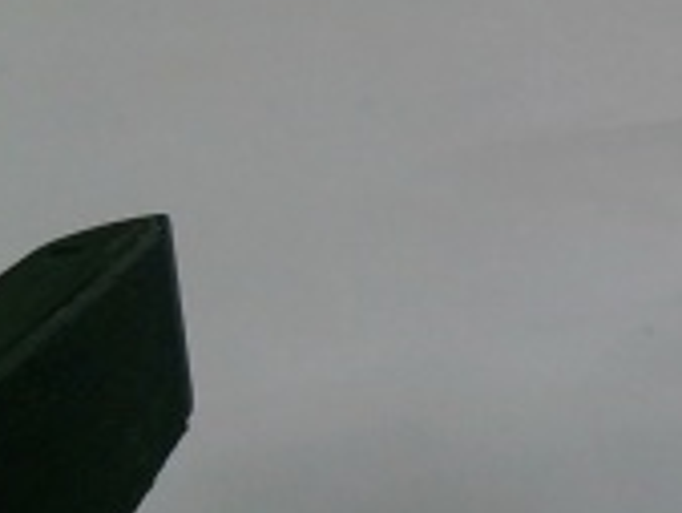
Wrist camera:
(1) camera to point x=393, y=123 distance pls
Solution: 25.4 cm
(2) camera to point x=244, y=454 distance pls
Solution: 18.8 cm
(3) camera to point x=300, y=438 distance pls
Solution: 18.9 cm
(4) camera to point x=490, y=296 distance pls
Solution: 21.2 cm
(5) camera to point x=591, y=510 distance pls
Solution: 17.4 cm
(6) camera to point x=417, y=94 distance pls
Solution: 26.2 cm
